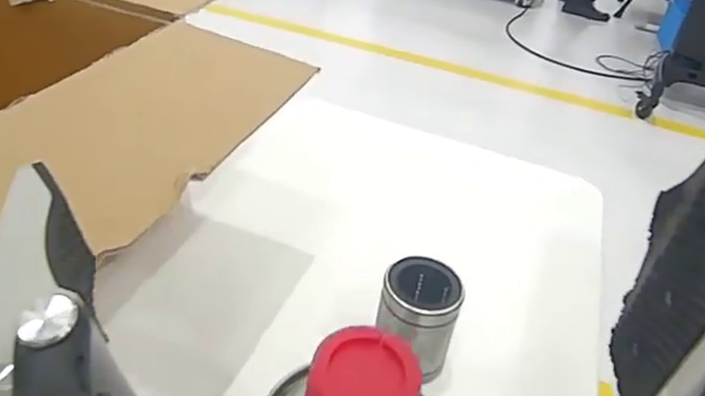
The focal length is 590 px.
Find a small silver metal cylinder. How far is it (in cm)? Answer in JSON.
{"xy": [423, 294], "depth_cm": 38.2}
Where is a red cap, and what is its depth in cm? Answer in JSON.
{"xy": [362, 385], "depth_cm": 16.6}
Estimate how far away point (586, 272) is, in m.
0.502
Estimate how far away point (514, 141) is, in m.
2.062
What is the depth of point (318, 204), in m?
0.541
